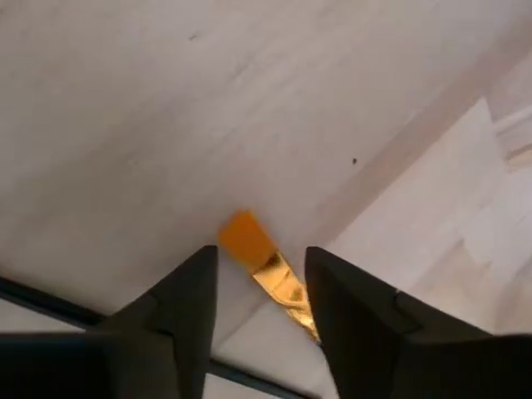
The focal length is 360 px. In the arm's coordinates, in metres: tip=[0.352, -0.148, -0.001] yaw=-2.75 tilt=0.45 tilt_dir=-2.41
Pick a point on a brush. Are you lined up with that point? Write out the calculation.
Brush: pixel (263, 265)
Where the gripper would land: (257, 261)
Offset right in the image ≈ 0.002 m
Offset up in the image ≈ -0.002 m
Image right, in the arm's axes = (cos(yaw), sin(yaw)) = (cos(-2.75), sin(-2.75)) = (-0.924, -0.382)
Image up, in the arm's axes = (-sin(yaw), cos(yaw)) = (0.382, -0.924)
Move = offset right * image right + offset up * image up = 0.002 * (-0.924, -0.382) + (-0.002) * (0.382, -0.924) = (-0.003, 0.001) m
Goal = tip + move = (0.352, -0.148) + (-0.003, 0.001) = (0.349, -0.147) m
Length of the move = sqrt((-0.003)^2 + 0.001^2) = 0.003 m
Lined up (within 0.02 m)? 0.003 < 0.02, so yes
